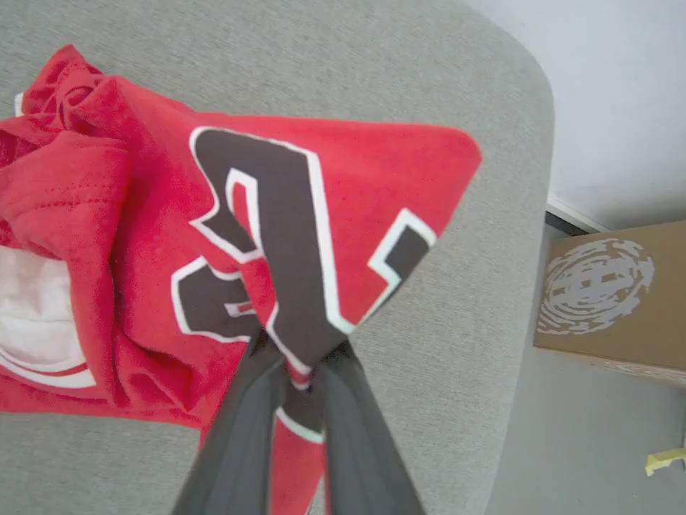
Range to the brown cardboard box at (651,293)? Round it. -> Approx. 59 cm.
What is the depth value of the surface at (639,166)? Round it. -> Approx. 59 cm.
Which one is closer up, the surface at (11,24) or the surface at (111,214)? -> The surface at (111,214).
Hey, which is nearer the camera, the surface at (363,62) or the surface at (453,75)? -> The surface at (363,62).
